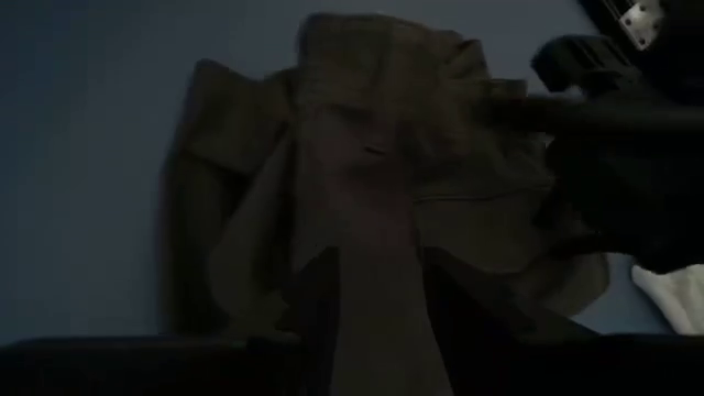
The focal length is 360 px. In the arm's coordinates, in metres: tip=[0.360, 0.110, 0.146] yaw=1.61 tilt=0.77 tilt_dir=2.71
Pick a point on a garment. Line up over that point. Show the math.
Garment: pixel (277, 191)
Spot straight below the gripper: (283, 294)
Error right in the picture ≈ -0.016 m
Error up in the picture ≈ 0.055 m
Picture right, in the arm's axes = (cos(yaw), sin(yaw)) = (cos(1.61), sin(1.61)) = (-0.039, 0.999)
Picture up, in the arm's axes = (-sin(yaw), cos(yaw)) = (-0.999, -0.039)
Move = error right × picture right + error up × picture up = -0.016 × (-0.039, 0.999) + 0.055 × (-0.999, -0.039) = (-0.054, -0.018) m
Target = tip + move = (0.360, 0.110) + (-0.054, -0.018) = (0.306, 0.092) m
Length of the move = √((-0.054)² + (-0.018)²) = 0.057 m
Lined up already (within 0.02 m)? 0.057 ≥ 0.02, so no
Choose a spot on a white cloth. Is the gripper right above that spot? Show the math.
White cloth: pixel (673, 289)
Spot straight below the gripper: (283, 294)
Error right in the picture ≈ 0.384 m
Error up in the picture ≈ 0.010 m
Picture right, in the arm's axes = (cos(yaw), sin(yaw)) = (cos(1.61), sin(1.61)) = (-0.039, 0.999)
Picture up, in the arm's axes = (-sin(yaw), cos(yaw)) = (-0.999, -0.039)
Move = error right × picture right + error up × picture up = 0.384 × (-0.039, 0.999) + 0.010 × (-0.999, -0.039) = (-0.025, 0.383) m
Target = tip + move = (0.360, 0.110) + (-0.025, 0.383) = (0.335, 0.493) m
Length of the move = √((-0.025)² + 0.383²) = 0.384 m
Lined up (within 0.02 m)? 0.384 ≥ 0.02, so no
